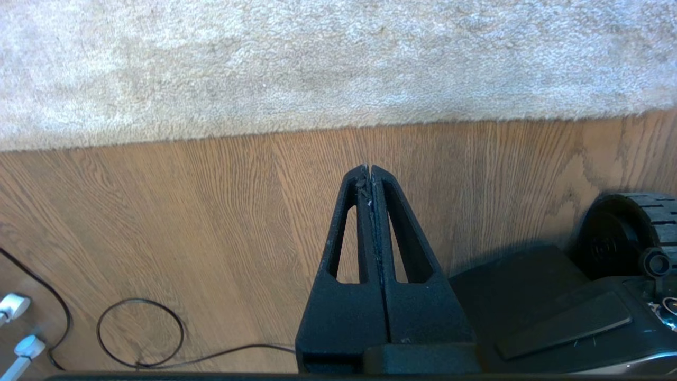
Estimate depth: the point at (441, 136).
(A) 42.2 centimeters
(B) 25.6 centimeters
(A)
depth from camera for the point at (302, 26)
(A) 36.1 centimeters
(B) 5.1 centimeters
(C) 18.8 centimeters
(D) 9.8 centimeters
(A)
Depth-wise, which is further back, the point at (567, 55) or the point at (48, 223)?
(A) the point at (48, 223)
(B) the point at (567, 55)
(A)
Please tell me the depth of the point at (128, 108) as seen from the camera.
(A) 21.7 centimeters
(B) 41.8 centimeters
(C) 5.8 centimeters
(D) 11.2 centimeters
(B)
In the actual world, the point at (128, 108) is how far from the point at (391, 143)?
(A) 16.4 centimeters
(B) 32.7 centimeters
(B)
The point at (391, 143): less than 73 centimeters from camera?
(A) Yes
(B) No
(A)
